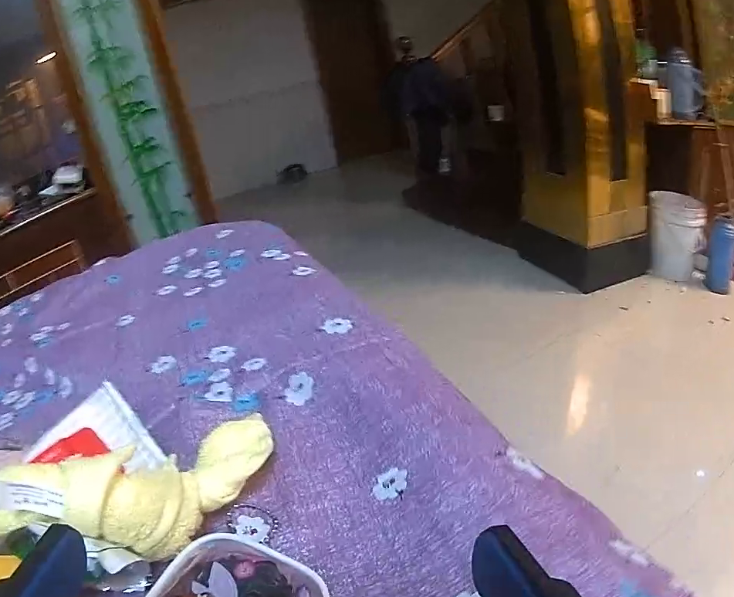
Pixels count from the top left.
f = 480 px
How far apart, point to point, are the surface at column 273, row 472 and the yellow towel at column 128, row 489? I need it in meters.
0.090 m

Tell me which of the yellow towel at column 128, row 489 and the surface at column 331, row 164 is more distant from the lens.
the surface at column 331, row 164

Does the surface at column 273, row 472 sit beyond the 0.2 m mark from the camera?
yes

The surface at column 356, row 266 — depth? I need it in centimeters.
244.2 cm

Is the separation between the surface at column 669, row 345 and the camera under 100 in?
yes

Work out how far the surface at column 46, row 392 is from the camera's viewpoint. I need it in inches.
14.3 in

